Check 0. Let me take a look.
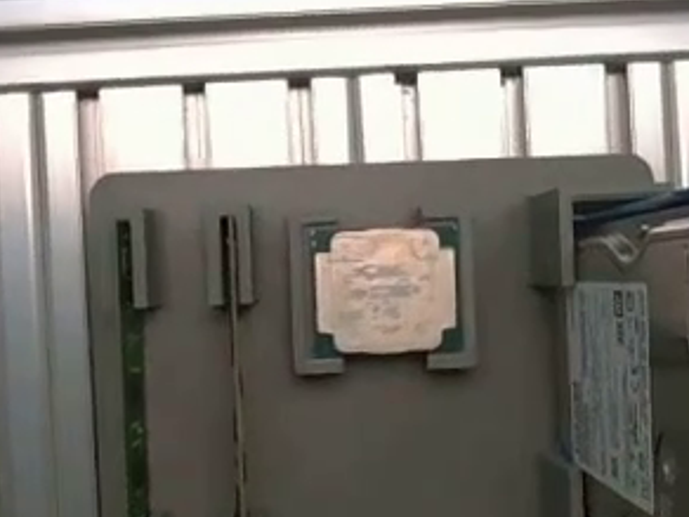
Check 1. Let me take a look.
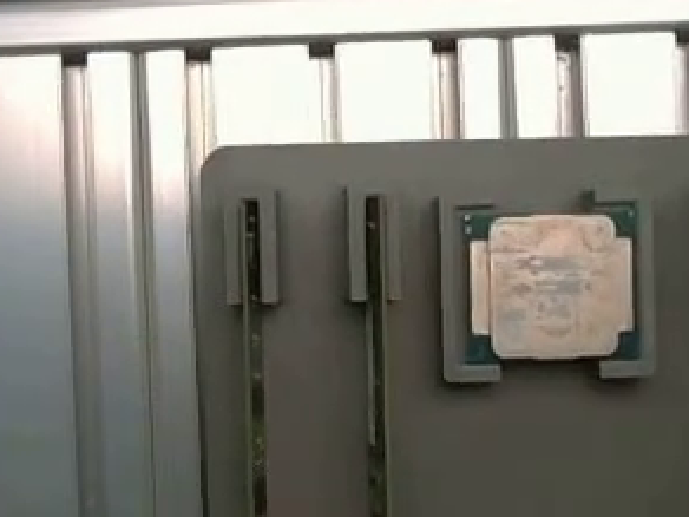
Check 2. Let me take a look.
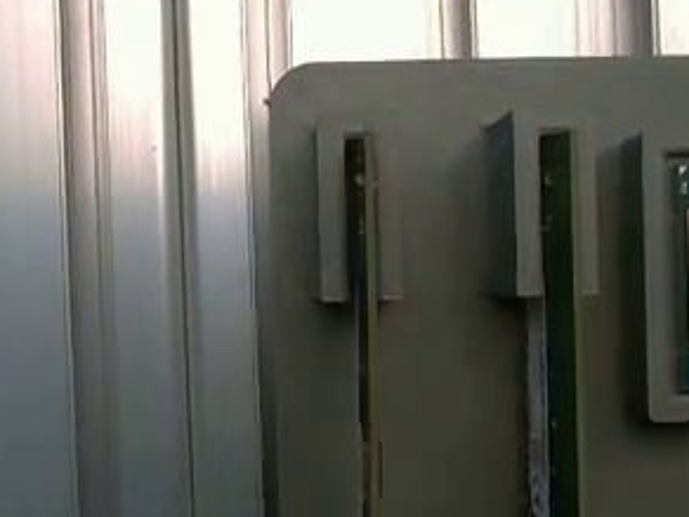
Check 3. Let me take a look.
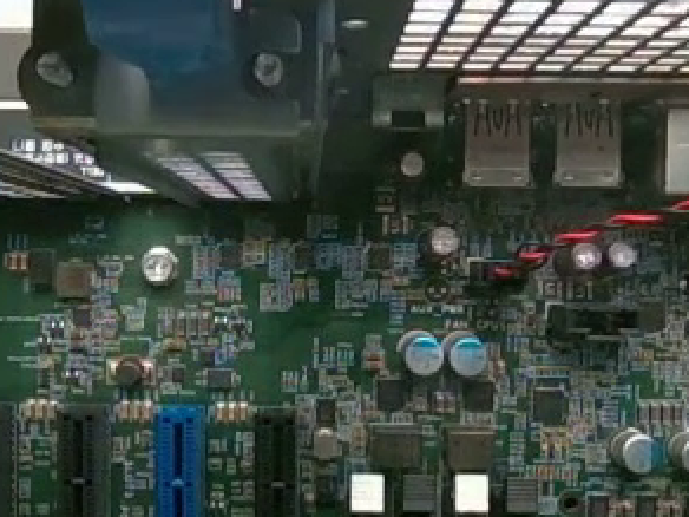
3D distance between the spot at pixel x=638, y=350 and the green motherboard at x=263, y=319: 81 mm.
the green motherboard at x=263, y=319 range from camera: 199 mm.
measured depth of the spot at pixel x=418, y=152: 190 mm.
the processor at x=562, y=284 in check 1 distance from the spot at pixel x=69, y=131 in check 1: 164 mm.
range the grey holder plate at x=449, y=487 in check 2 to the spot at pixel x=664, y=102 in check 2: 92 mm.
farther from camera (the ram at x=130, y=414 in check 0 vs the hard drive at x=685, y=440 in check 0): The ram.
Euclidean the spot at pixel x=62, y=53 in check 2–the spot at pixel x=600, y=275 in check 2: 124 mm.
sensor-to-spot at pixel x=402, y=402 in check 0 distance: 340 mm.
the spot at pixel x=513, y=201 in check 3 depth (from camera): 199 mm.
